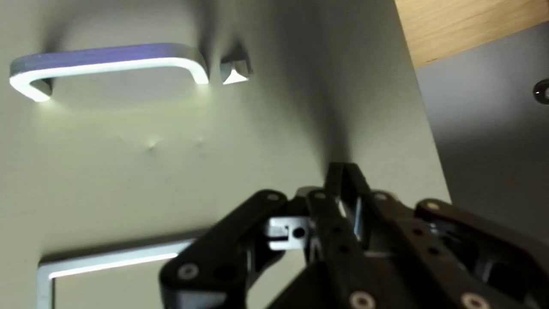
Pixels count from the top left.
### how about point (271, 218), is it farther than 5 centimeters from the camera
yes

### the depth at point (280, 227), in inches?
~4.7 inches

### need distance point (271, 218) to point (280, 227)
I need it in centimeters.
~0.6 centimeters

